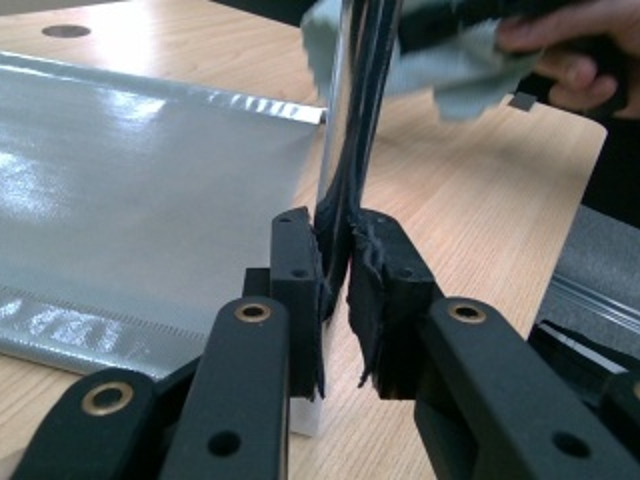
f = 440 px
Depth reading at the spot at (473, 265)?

roughly 24.2cm

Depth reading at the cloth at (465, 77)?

roughly 30.8cm

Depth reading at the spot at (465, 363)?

roughly 6.3cm

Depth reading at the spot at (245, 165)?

roughly 28.8cm

